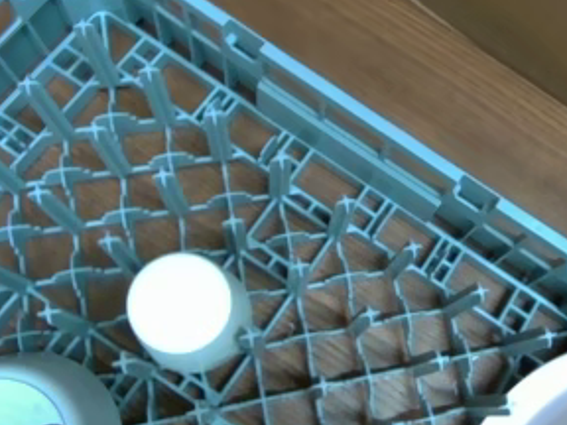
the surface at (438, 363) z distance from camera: 46.1 centimetres.
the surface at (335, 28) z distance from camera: 57.0 centimetres.
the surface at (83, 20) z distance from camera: 53.5 centimetres.
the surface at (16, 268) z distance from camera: 49.0 centimetres.
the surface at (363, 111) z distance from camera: 42.8 centimetres.
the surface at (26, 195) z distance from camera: 50.5 centimetres.
